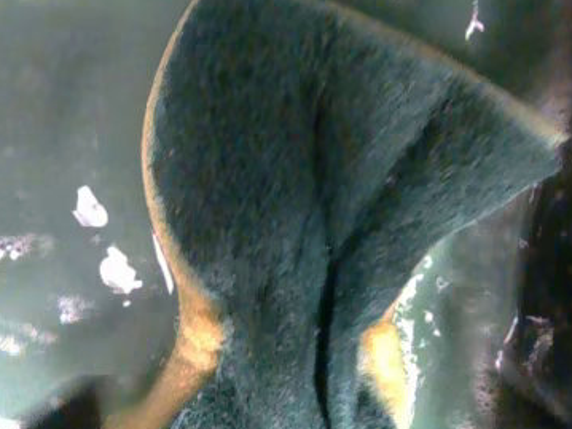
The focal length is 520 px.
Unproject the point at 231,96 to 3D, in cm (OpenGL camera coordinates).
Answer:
(-0.9, 2.0, -8.7)

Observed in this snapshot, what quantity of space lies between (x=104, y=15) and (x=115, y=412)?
0.075 m

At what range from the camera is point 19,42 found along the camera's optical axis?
0.338ft

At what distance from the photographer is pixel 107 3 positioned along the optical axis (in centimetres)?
10.1

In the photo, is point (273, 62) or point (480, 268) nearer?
point (273, 62)

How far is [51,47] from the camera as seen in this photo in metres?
0.103

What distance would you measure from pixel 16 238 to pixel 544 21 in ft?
0.399

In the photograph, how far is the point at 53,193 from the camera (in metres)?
0.113

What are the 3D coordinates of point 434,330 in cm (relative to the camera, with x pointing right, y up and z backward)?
(3.5, -2.7, -12.1)

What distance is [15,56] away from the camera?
10.4 cm

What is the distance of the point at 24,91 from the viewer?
106 millimetres

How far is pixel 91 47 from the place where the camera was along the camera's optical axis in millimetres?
104

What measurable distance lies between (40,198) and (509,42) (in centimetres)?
10.4

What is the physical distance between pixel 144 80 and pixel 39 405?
3.33 inches

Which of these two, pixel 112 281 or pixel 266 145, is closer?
pixel 266 145

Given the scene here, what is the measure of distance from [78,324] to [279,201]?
0.065 meters

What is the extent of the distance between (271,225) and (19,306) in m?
0.070

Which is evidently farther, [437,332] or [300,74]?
[437,332]

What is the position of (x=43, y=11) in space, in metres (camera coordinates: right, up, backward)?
(-0.047, 0.039, -0.101)

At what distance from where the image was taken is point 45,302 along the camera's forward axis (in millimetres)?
120

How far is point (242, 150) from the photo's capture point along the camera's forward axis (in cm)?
8.8
